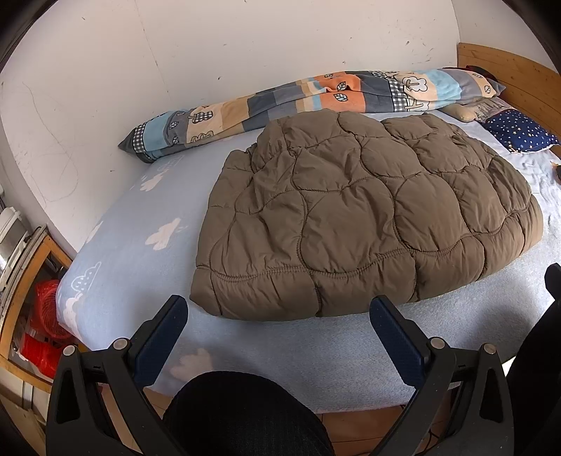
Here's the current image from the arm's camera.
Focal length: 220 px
Q1. The light blue sheet at x=140, y=253 is how far from the camera?
A1. 39.6 centimetres

Q2. farther from camera: the spot at x=297, y=156 or the spot at x=434, y=250?
A2. The spot at x=297, y=156

Q3. From the camera, how far is the brown quilted padded jacket at x=361, y=218?
A3. 19.6 centimetres

